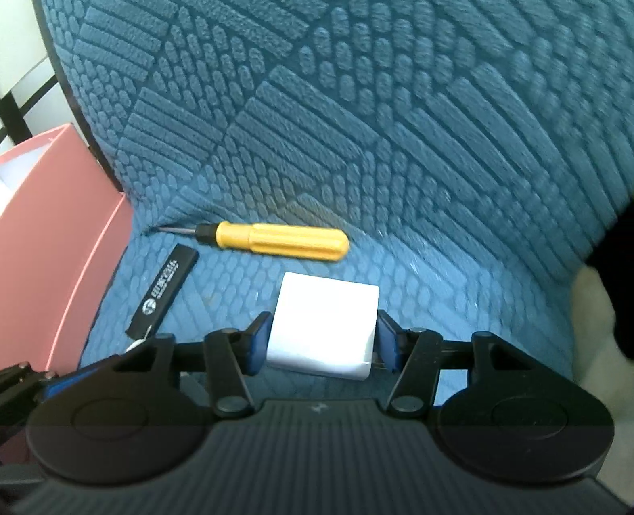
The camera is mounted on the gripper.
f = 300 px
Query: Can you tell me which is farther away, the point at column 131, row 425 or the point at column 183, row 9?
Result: Probably the point at column 183, row 9.
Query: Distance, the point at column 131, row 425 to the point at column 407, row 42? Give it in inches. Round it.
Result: It comes to 6 inches.
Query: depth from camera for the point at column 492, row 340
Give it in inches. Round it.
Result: Depth: 3 inches.
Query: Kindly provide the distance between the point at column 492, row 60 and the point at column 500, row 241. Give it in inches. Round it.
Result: Roughly 4 inches in a straight line.
